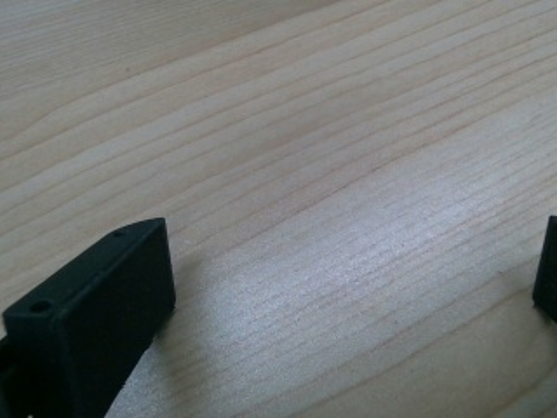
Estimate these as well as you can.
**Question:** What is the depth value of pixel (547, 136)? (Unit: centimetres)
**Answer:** About 14.4 centimetres

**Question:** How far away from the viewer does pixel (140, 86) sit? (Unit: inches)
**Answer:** About 7.1 inches

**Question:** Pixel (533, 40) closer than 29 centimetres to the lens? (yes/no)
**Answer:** Yes

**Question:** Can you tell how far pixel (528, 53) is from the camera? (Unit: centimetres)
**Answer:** About 16.6 centimetres

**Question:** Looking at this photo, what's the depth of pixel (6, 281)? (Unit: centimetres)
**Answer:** About 14.0 centimetres

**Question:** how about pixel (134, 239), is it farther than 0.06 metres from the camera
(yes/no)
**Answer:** Yes

